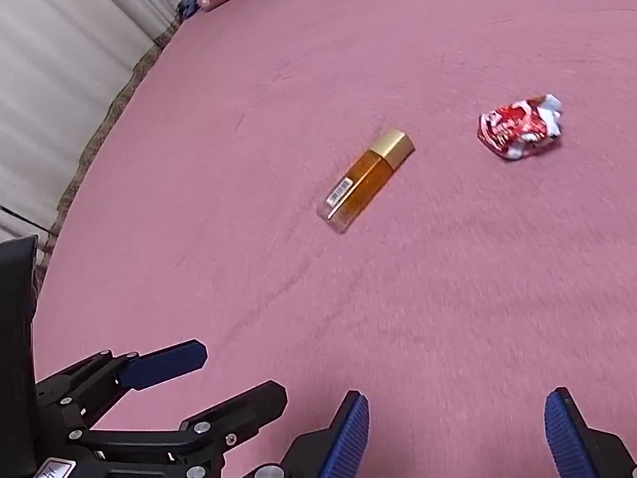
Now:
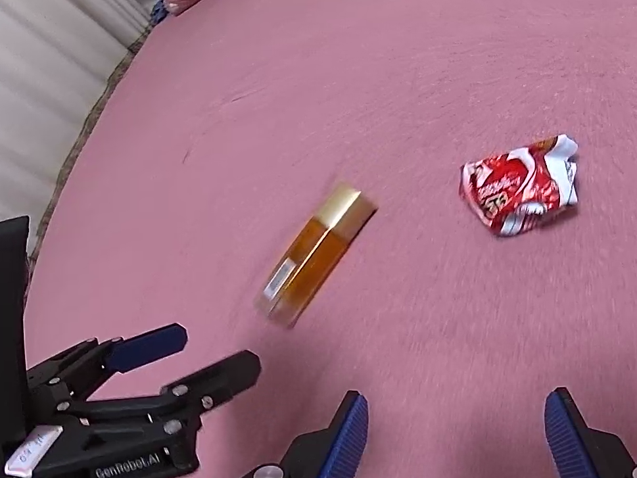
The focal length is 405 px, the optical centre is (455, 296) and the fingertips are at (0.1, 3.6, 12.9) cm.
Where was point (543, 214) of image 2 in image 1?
[536, 142]
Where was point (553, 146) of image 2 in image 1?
[543, 101]
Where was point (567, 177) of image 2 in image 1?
[553, 120]
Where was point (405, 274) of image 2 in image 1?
[436, 186]
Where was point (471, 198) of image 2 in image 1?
[486, 134]
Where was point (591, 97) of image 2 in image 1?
[572, 75]
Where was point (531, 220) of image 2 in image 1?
[528, 148]
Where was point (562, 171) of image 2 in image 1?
[549, 116]
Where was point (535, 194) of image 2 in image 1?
[531, 128]
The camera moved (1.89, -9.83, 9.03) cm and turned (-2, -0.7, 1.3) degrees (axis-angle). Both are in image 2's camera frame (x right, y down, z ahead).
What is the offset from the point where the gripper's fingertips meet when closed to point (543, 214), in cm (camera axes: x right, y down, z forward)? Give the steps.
Same point in image 1: (536, 142)
Lens distortion: too large to triangulate
Depth by eye ≈ 23.4 cm
Right of the camera ≈ 5.3 cm
Down from the camera ≈ -4.9 cm
From the fingertips = (right, down, depth) − fingertips = (5.3, -4.9, 23.4) − (0.1, 3.6, 12.9) = (5.2, -8.5, 10.5) cm
Would the fingertips close on that exact spot? no
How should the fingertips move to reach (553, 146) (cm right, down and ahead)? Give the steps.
Same point in image 1: (543, 101)
Lens distortion: too large to triangulate
Depth by eye ≈ 23.4 cm
Right of the camera ≈ 6.1 cm
Down from the camera ≈ -9.3 cm
From the fingertips = (right, down, depth) − fingertips = (6.1, -9.3, 23.4) − (0.1, 3.6, 12.9) = (6.0, -12.9, 10.5) cm
Would the fingertips close on that exact spot? no
